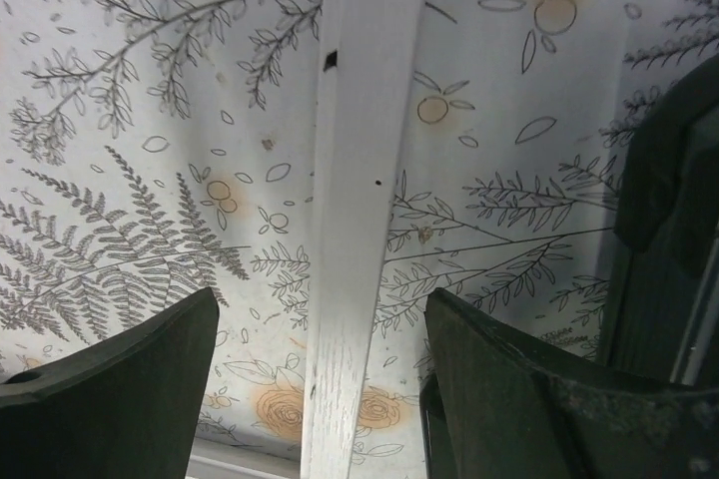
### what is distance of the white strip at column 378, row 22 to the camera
~11 cm.

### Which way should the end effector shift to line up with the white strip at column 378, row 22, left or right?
Right.

